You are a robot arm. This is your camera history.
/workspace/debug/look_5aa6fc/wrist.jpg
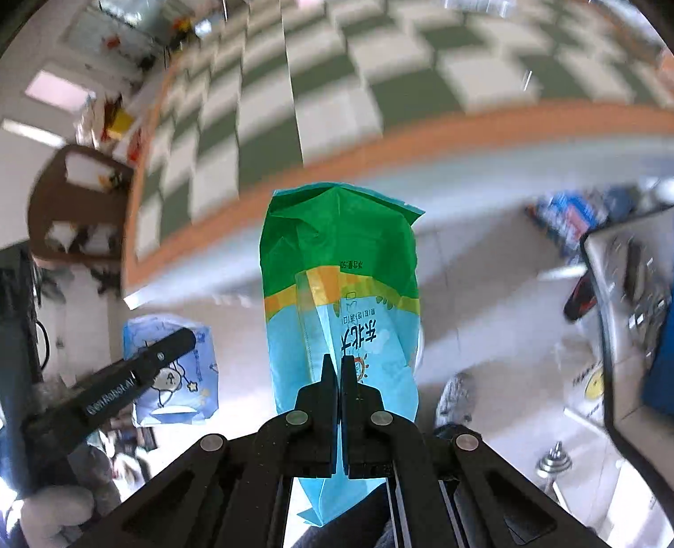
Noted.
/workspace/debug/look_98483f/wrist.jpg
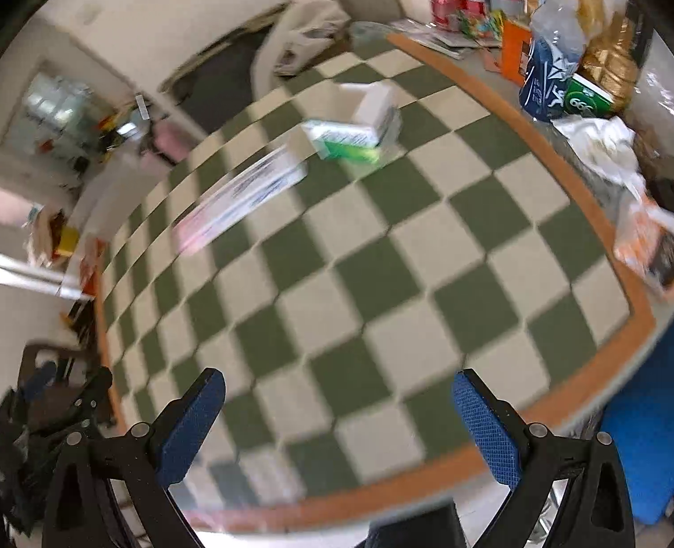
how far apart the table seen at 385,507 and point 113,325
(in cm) 61.4
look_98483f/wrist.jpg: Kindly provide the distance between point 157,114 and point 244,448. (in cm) 353.7
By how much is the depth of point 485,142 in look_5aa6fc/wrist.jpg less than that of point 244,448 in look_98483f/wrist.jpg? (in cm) 12.1
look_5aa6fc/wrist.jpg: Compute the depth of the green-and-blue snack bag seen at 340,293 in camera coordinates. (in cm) 12.8
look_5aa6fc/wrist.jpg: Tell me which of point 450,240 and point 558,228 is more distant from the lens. point 450,240
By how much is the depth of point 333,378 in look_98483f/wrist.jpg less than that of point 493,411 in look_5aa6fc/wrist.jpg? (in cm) 43.6
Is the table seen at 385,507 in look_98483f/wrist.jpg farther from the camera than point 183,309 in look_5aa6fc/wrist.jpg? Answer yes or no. no
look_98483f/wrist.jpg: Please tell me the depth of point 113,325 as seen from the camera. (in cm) 44.9
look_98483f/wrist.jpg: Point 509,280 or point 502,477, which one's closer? point 502,477
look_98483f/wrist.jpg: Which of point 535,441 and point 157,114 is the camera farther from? point 157,114
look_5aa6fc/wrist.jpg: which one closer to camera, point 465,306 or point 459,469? point 459,469
